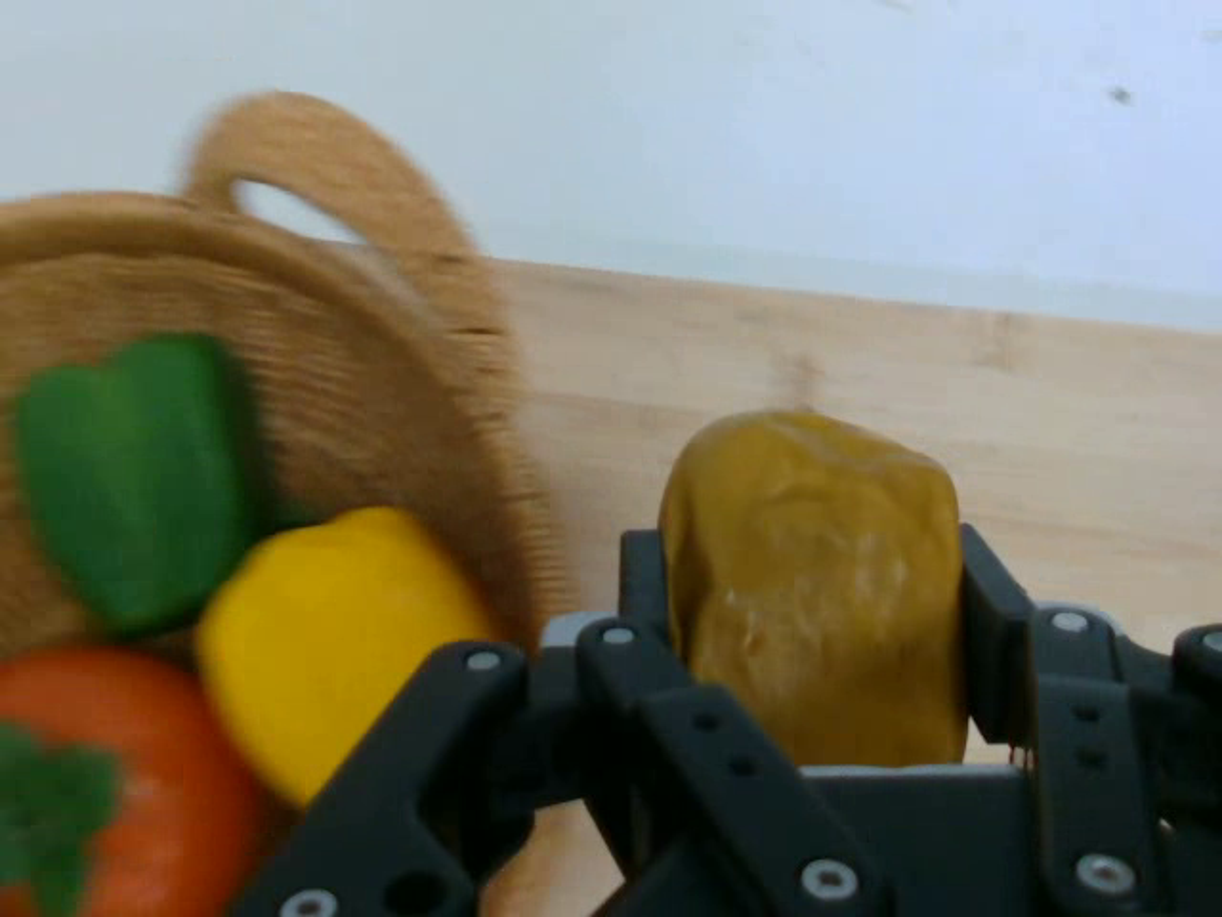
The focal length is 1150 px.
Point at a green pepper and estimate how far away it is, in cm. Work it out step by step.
Location: (136, 478)
Opposite edges: (100, 362), (203, 602)
Size in the image = √((203 - 100)² + (602 - 362)²) = 261 px
Physical size ≈ 7.3 cm
Depth = focal length · physical size / size in the image = 1150 · 7.3 / 261 = 32.2 cm
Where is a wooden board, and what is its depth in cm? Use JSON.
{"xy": [1070, 438], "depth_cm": 37.7}
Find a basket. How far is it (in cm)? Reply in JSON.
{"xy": [361, 182], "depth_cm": 27.3}
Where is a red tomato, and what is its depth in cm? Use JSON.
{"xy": [98, 784], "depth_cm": 29.5}
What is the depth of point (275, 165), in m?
0.281
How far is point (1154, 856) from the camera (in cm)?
9.5
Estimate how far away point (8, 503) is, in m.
0.376
